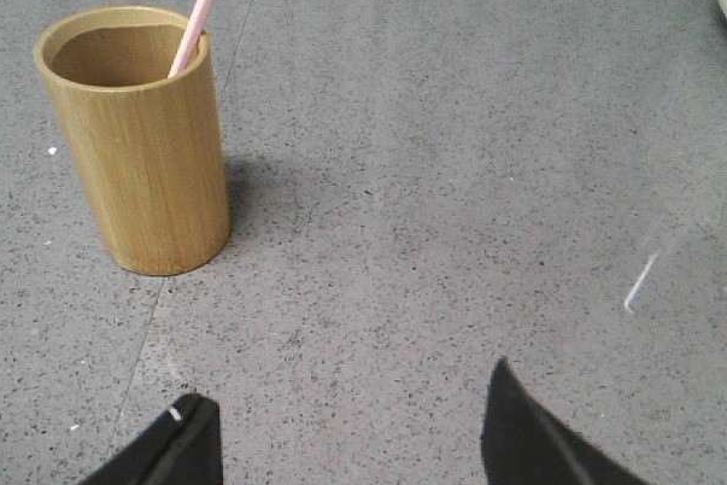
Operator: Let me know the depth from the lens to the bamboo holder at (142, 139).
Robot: 288 mm
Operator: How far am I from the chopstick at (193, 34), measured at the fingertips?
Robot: 247 mm
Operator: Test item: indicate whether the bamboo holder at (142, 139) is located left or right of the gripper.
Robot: Left
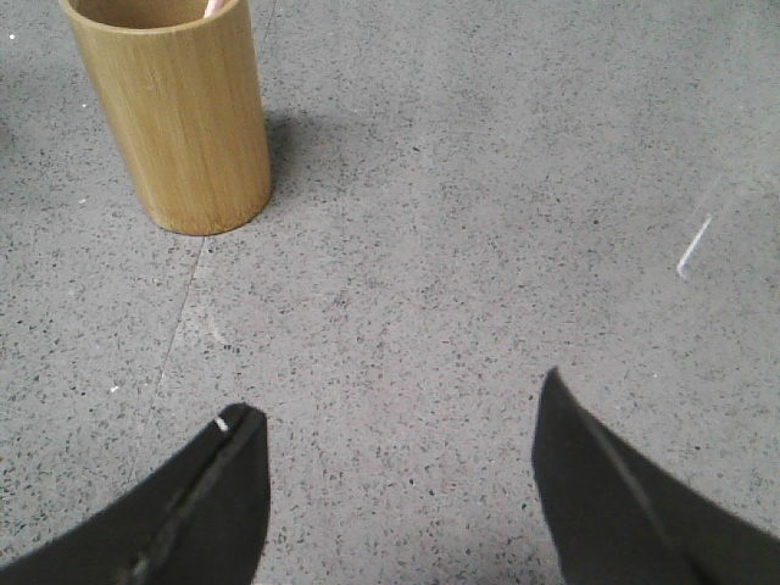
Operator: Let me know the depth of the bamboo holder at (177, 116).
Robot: 286 mm
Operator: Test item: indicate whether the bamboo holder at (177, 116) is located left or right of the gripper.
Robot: Left
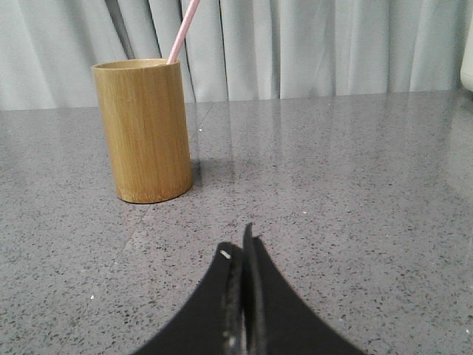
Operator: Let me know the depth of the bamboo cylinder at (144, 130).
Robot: 331 mm
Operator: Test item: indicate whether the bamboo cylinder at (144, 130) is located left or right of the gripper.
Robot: Left
